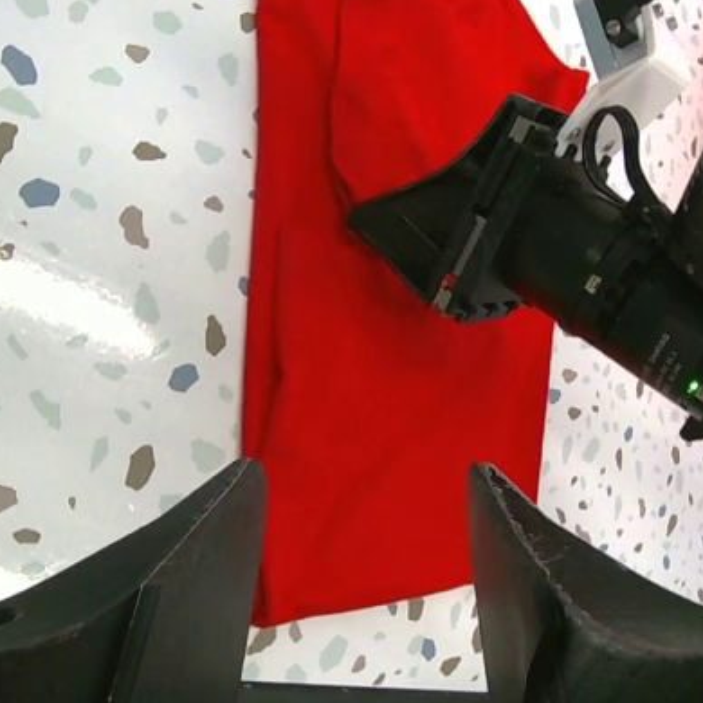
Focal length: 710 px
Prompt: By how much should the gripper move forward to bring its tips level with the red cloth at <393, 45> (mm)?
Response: Roughly 328 mm ahead of the tips.

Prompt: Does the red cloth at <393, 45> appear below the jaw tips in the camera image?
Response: No.

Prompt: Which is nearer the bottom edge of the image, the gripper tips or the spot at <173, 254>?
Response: The gripper tips are closer to the bottom edge than the spot at <173, 254>.

